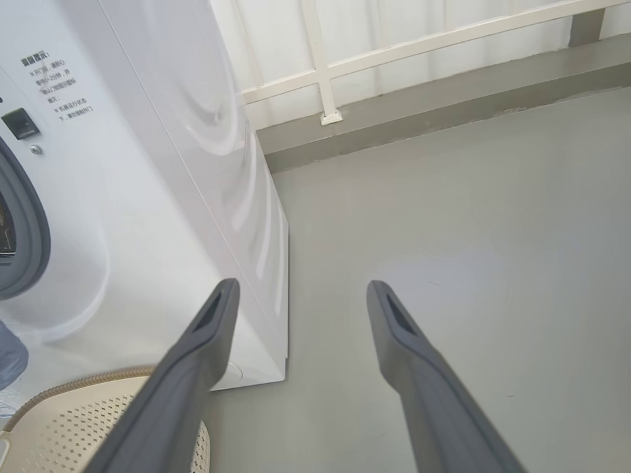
1. Which is farther away in this picture, the spot at (619, 137) or the white railing at (320, 66)?
The white railing at (320, 66).
2. I want to know how far the grey kerb at (464, 99) is from the white railing at (320, 66).
~42.8 centimeters.
3. Which is farther out, the grey kerb at (464, 99) or the spot at (513, 366)?
The grey kerb at (464, 99).
